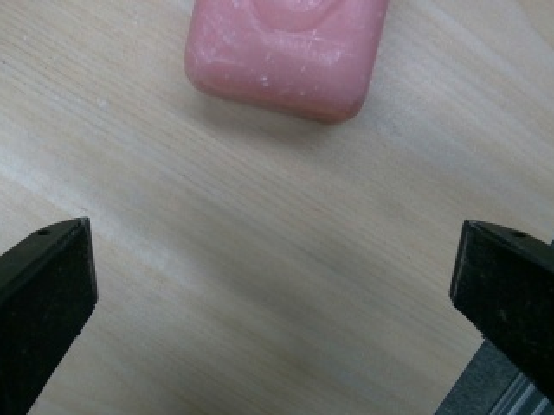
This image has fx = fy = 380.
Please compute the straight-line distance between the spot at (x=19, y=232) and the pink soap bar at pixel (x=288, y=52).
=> 4.4 inches
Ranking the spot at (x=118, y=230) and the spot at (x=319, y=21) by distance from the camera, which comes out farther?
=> The spot at (x=118, y=230)
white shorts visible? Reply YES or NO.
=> NO
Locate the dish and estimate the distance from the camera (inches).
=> I can't find the dish in this picture.
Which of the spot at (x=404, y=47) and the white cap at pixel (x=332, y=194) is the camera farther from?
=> The camera can't see the white cap from here.
